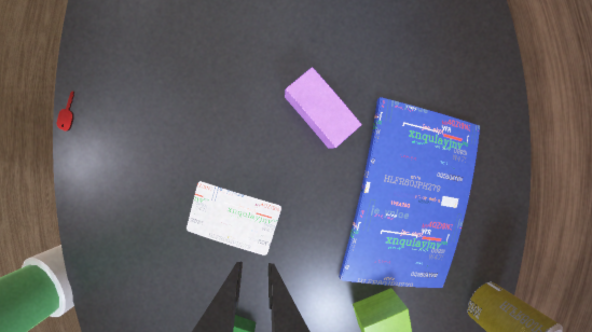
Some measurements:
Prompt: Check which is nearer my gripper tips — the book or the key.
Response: The book is nearest.

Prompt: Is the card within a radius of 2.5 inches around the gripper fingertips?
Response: nope

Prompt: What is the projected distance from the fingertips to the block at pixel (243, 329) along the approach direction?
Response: The block at pixel (243, 329): 2.3 inches.

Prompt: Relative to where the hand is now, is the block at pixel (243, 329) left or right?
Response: Hmm, left.

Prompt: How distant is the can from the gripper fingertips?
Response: 11.1 inches, roughly.

